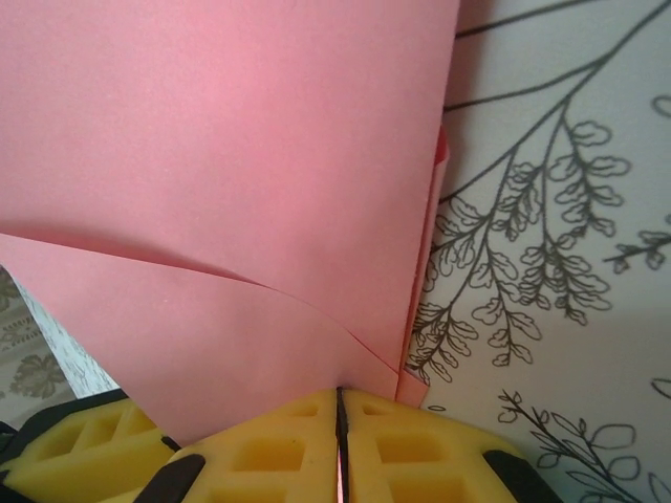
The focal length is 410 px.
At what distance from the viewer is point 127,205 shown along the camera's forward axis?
3.04 inches

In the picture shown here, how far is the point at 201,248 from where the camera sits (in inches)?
3.09

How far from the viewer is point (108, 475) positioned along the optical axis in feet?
0.329

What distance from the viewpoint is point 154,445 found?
0.325ft

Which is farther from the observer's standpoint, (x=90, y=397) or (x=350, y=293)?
(x=90, y=397)

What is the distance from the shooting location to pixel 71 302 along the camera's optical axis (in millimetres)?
86

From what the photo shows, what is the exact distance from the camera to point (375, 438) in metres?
0.067

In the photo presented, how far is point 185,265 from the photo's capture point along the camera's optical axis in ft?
0.265

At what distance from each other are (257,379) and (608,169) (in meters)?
0.074

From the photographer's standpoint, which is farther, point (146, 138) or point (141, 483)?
point (141, 483)

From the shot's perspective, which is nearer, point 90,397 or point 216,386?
point 216,386

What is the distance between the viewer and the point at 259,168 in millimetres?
66

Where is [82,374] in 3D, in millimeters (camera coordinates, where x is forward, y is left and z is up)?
(403, 255, -123)

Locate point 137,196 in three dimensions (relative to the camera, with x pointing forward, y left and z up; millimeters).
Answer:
(76, 38, 10)

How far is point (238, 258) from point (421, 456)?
0.159 ft

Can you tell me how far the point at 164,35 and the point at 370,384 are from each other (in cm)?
7.0

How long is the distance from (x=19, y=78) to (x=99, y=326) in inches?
1.95
